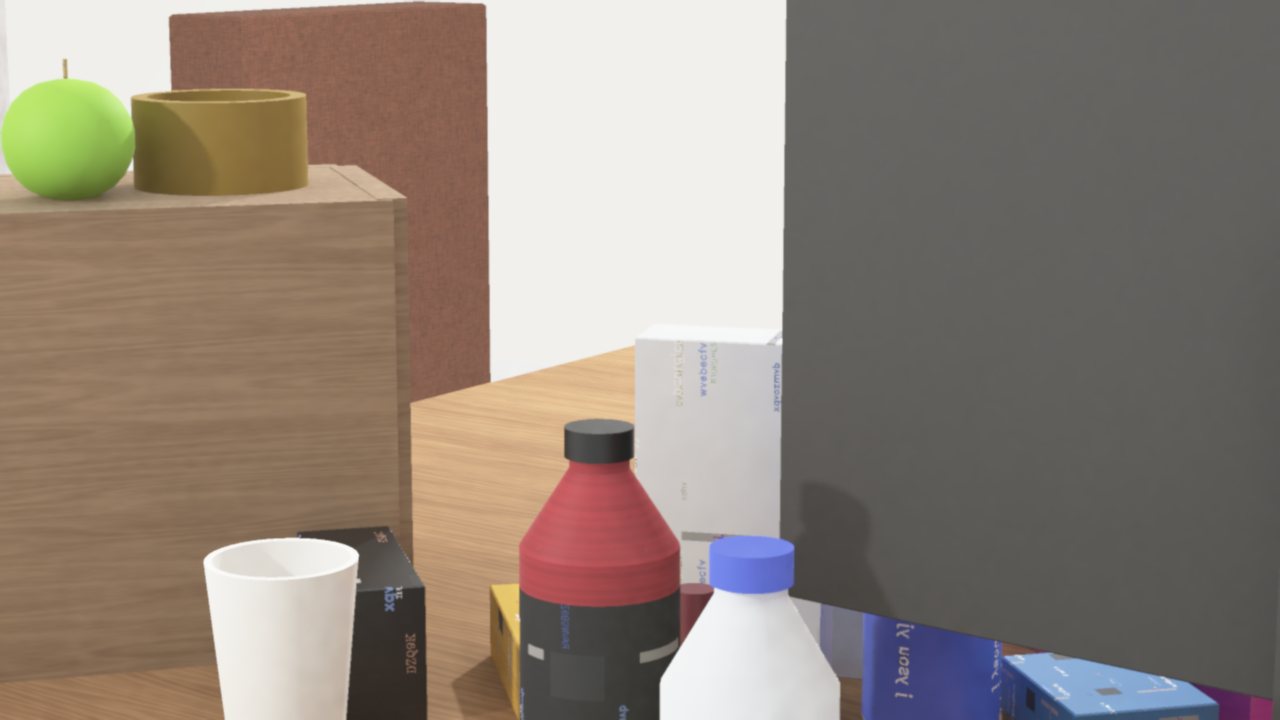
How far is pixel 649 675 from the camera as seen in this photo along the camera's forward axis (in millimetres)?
1014

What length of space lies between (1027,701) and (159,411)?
454 mm

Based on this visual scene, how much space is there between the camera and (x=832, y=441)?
1068mm

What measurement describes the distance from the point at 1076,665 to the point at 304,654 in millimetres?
377

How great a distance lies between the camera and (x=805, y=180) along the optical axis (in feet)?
3.467

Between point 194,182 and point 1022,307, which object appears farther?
point 194,182

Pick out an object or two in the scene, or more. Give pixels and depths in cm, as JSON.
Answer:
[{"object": "bottle", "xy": [597, 588], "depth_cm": 99.9}]

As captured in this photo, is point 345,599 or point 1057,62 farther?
point 345,599

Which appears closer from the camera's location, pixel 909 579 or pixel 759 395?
pixel 909 579

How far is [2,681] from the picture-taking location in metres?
1.220

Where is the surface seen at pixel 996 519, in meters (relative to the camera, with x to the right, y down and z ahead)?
(0.151, 0.068, 1.022)

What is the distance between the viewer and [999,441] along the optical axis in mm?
1015

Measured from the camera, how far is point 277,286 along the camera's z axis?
1223 mm

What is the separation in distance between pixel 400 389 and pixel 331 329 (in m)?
0.050

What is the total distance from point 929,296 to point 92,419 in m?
0.442

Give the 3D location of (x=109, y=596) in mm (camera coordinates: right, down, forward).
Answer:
(-270, 121, 1228)

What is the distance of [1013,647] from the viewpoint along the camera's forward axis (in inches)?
50.39

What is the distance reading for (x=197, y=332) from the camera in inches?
47.86
